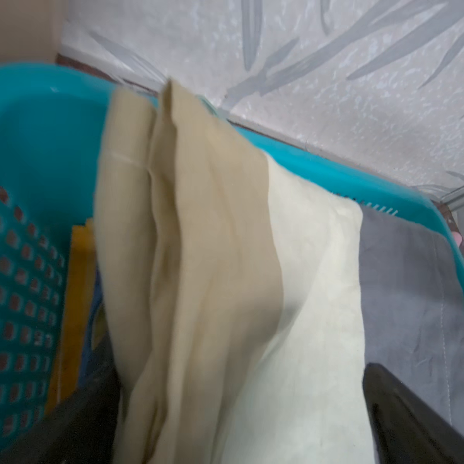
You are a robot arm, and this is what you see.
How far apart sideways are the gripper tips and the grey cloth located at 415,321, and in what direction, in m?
right by 0.13 m
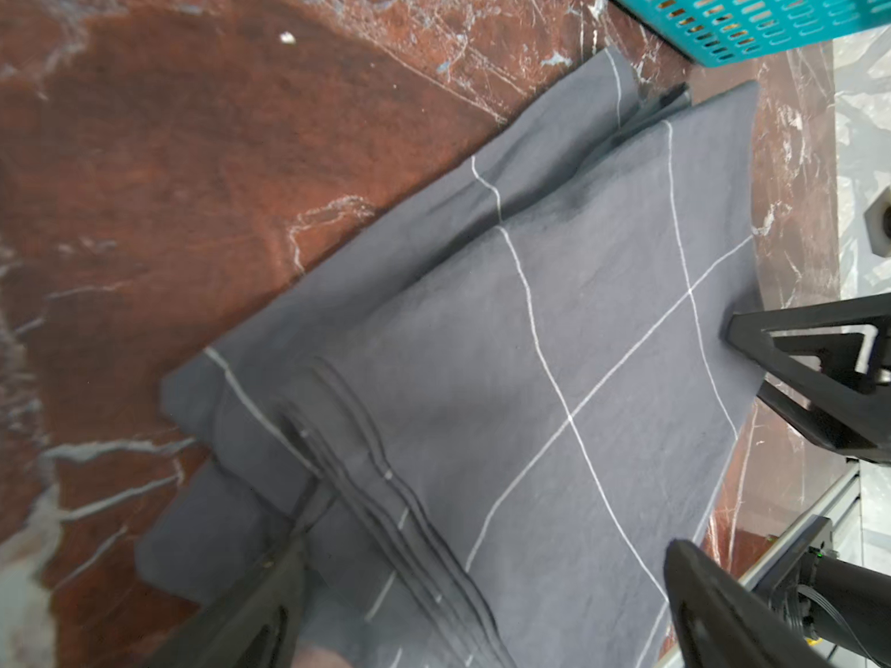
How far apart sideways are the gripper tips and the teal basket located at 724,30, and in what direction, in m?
right by 0.13 m
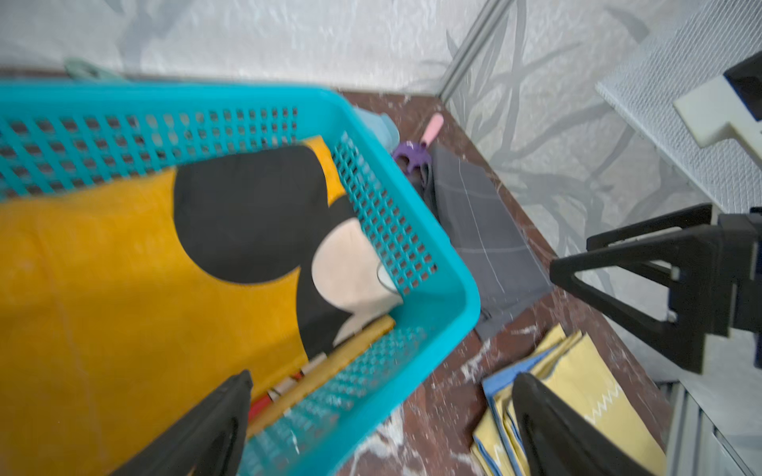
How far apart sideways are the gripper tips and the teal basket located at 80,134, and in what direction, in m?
left by 0.20 m
